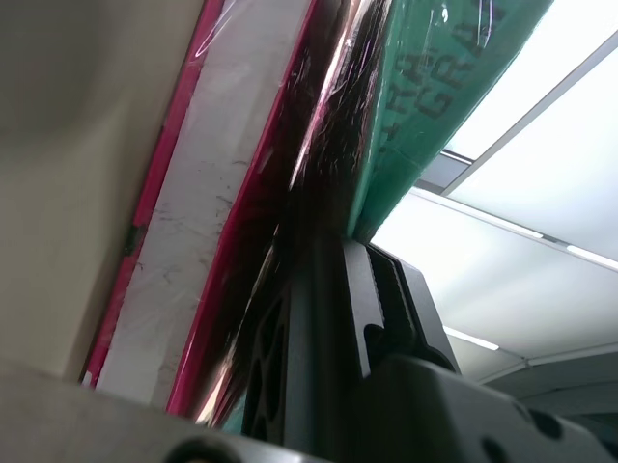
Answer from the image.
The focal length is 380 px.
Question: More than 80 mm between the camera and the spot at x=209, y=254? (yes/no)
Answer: yes

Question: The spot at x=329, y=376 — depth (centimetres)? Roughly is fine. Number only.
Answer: 6

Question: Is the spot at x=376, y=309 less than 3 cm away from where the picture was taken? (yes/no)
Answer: no

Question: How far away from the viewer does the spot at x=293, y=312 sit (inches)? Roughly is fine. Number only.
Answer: 3

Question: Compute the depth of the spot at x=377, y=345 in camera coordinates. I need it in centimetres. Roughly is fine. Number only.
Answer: 7

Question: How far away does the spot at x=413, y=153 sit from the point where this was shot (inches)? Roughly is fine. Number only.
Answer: 3

